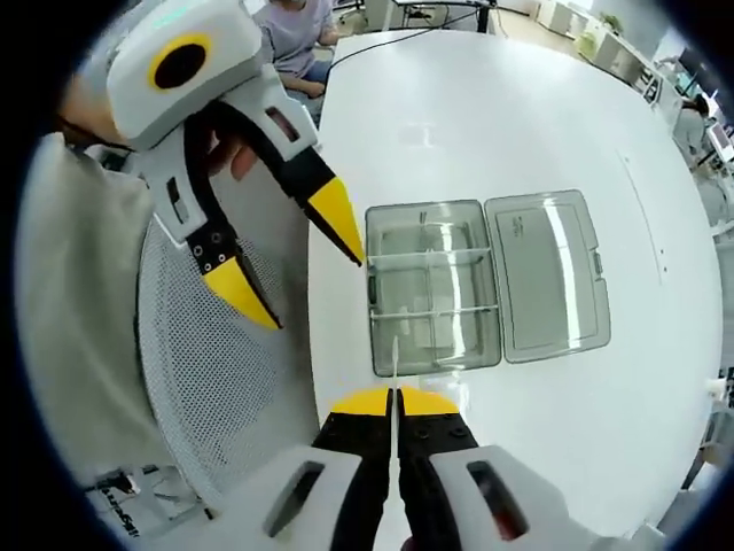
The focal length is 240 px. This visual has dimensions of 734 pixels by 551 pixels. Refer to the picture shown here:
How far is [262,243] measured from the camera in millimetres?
257

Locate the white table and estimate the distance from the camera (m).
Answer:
(506, 125), 0.294 m

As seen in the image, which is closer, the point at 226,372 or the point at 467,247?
the point at 226,372

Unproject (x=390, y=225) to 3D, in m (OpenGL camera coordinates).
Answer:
(0.006, 0.060, -0.271)

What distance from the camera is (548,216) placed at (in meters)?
0.20

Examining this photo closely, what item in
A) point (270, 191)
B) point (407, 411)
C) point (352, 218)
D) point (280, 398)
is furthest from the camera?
point (270, 191)

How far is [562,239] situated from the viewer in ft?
0.64

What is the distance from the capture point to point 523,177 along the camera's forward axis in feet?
0.90

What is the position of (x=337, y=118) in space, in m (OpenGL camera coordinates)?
(-0.078, 0.262, -0.328)

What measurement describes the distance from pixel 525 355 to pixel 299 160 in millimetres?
233

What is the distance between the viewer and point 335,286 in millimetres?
271

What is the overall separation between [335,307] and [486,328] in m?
0.17

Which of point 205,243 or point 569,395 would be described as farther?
point 569,395

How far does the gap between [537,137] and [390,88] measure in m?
0.27

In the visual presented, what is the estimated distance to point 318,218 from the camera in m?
0.12

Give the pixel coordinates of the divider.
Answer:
(393, 365)

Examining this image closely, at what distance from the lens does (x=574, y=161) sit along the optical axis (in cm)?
27.0

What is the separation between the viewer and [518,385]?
0.740 feet

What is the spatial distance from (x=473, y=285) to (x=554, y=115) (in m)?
0.39
